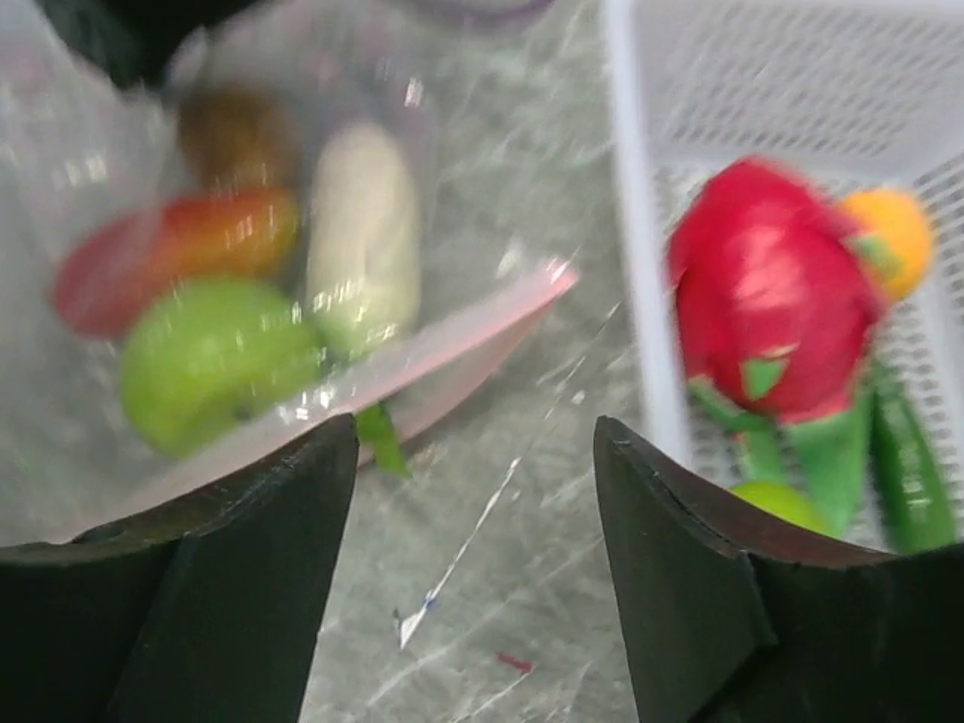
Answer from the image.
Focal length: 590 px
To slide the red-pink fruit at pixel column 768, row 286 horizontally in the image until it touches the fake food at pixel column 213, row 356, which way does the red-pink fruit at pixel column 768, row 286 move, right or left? Left
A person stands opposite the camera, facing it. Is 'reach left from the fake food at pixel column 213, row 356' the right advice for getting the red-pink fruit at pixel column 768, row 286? Yes
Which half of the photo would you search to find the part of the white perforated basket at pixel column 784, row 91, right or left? Right
